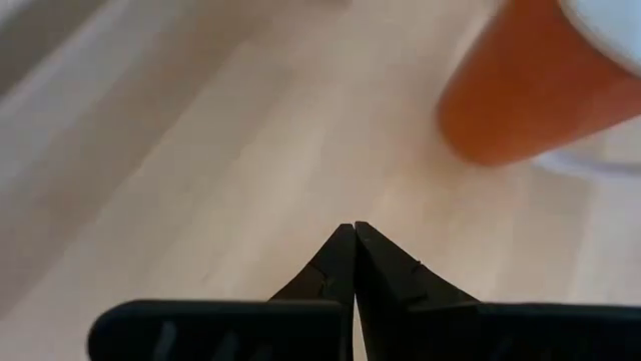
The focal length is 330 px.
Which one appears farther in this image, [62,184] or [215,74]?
[215,74]

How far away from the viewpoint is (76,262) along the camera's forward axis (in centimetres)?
18.9

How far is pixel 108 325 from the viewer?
1.35 inches

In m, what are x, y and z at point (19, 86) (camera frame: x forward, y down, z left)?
(0.216, -0.066, 0.205)

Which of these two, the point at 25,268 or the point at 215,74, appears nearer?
the point at 25,268

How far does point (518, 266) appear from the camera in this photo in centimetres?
22.6

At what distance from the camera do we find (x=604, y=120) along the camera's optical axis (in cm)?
17.0

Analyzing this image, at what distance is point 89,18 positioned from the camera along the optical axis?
0.239 m

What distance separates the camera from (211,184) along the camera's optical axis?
21.5cm

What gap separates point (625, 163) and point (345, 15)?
0.267 meters

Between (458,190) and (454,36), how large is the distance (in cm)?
14.4

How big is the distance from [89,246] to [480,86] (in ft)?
0.851

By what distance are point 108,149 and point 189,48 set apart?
0.313 ft

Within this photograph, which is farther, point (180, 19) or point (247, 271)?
point (180, 19)

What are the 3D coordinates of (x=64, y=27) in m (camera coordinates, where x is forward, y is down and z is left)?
(0.234, -0.114, 0.189)

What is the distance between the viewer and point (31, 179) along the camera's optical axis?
0.650 ft

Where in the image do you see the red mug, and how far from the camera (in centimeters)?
(531, 91), 17.4 centimeters

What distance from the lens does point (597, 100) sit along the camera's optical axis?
0.157m
